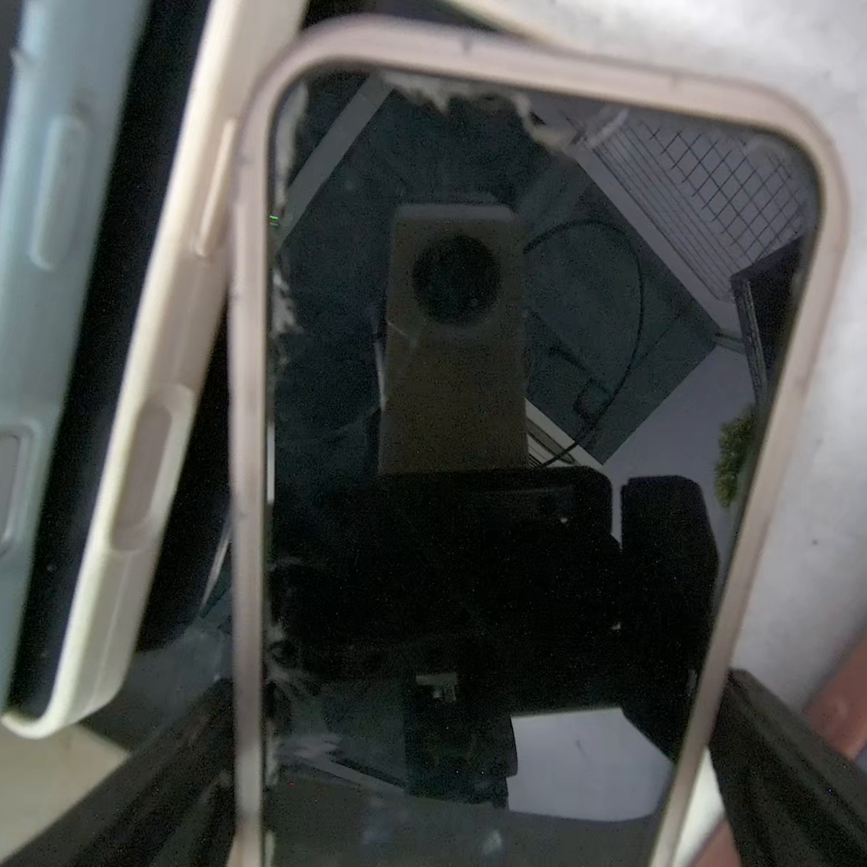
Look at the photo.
Aiming the tool tip at the beige case at pixel 436,49 without moving forward requires 7 millimetres left and 101 millimetres up.
The beige case at pixel 436,49 lies ahead of the gripper tips, along the gripper axis, by 20 millimetres.
